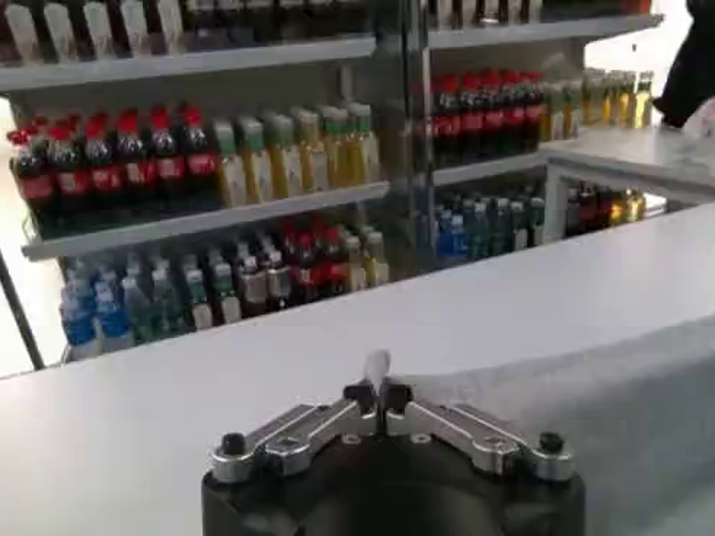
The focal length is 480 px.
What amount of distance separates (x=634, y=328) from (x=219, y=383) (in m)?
0.357

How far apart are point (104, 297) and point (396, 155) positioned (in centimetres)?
81.5

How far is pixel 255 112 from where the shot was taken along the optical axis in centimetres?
148.1

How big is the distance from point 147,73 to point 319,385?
37.62 inches

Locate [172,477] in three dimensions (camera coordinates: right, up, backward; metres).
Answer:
(-0.118, -0.133, -0.301)

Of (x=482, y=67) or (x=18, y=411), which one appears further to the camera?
(x=482, y=67)

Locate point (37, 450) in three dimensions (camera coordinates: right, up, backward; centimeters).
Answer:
(-22.8, -13.0, -33.3)

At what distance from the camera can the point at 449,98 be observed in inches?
52.88

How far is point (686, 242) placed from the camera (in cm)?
58.7

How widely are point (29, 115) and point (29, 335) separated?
24.80 inches

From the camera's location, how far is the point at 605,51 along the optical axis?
1793 mm

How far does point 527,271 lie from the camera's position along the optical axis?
21.42 inches

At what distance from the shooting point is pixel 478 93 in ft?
4.481

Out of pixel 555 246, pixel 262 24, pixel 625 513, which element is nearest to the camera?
pixel 625 513

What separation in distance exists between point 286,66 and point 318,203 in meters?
0.527

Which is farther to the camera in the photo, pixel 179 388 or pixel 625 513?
pixel 179 388

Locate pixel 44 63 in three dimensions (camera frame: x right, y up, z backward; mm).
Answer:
(-660, 431, -998)

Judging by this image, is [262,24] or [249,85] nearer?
[262,24]

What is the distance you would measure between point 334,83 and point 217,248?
0.657 meters

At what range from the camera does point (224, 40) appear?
1132 millimetres

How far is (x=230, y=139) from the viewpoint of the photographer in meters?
1.160

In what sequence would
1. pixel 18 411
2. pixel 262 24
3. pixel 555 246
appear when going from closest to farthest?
pixel 18 411 < pixel 555 246 < pixel 262 24

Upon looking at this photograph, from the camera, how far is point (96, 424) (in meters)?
0.355
